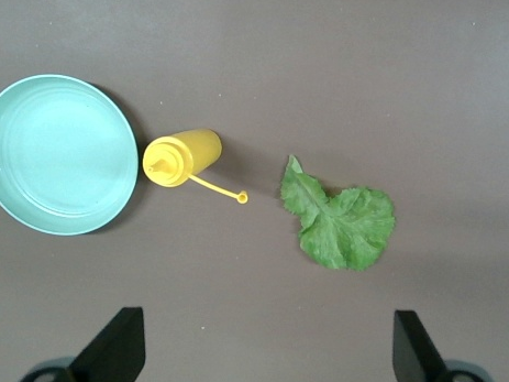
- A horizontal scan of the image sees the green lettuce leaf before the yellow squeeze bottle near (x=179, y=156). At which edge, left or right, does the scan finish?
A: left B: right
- A
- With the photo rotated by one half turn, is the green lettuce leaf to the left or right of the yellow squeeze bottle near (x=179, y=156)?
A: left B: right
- A
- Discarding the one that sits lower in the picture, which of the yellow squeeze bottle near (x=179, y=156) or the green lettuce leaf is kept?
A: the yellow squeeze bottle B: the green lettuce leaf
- A
